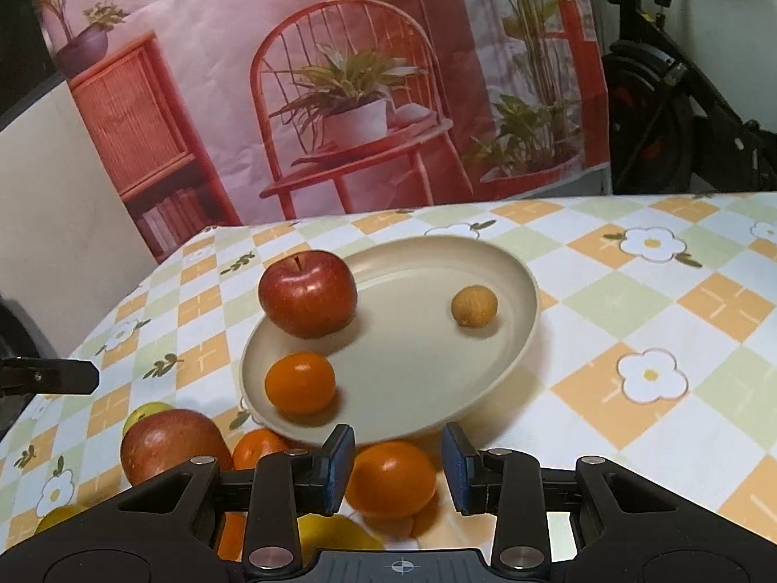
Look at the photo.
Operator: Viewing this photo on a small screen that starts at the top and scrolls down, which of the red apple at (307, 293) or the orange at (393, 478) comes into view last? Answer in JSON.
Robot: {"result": "the orange"}
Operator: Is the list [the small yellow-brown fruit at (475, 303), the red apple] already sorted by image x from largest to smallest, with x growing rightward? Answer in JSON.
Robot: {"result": "yes"}
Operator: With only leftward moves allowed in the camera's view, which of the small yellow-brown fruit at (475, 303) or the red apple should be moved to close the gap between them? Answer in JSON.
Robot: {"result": "the small yellow-brown fruit"}
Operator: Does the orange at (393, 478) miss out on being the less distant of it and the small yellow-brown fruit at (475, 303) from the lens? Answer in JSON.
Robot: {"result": "no"}
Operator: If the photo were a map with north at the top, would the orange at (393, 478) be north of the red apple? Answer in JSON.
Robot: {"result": "no"}
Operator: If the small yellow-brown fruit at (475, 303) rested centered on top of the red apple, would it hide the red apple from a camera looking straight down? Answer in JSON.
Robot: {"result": "no"}
